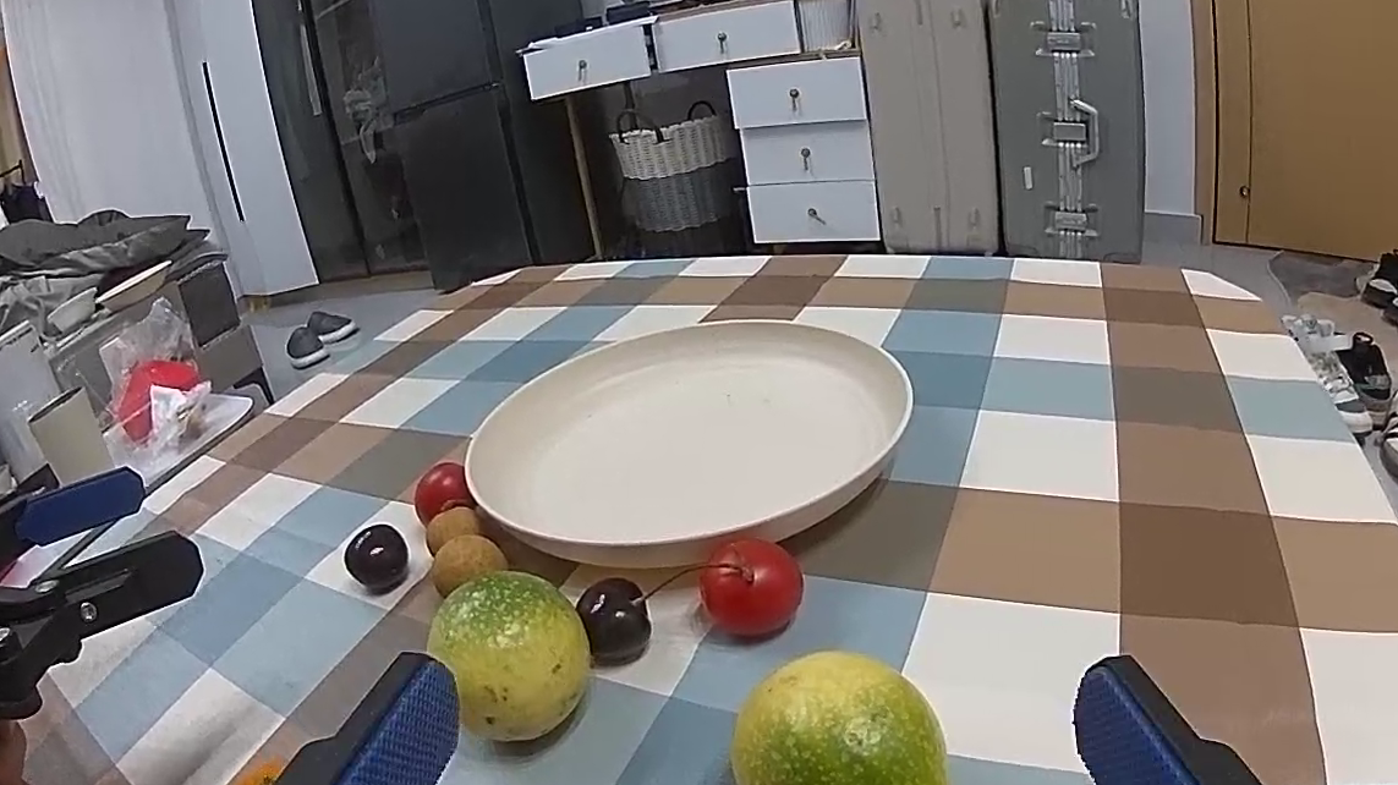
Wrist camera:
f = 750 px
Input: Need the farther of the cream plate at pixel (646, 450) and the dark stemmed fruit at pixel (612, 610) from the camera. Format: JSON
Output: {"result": "cream plate"}
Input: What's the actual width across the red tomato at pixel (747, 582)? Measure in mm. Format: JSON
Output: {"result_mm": 37}
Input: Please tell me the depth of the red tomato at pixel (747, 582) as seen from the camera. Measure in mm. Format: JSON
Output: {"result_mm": 255}
